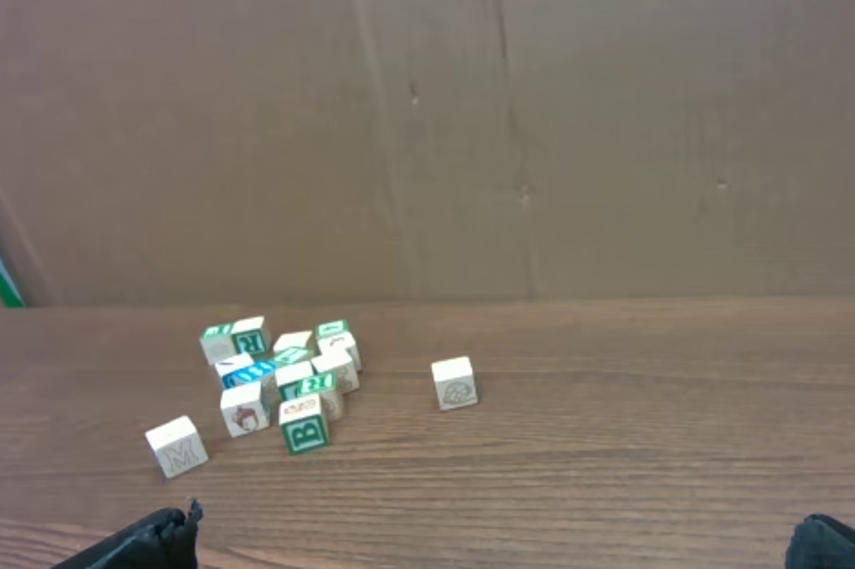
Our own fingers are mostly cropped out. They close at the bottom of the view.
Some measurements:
### Sideways adjustment for the cube located at (174, 438) (inches)? Use a full sentence.
The left-right offset of the cube located at (174, 438) with respect to the end effector is 9.7 in left.

### In the approach direction, what's the distance between the fingertips and the cube located at (174, 438) (inches)? Use a full sentence.
The axial distance from the jaws to the cube located at (174, 438) is 11.2 in.

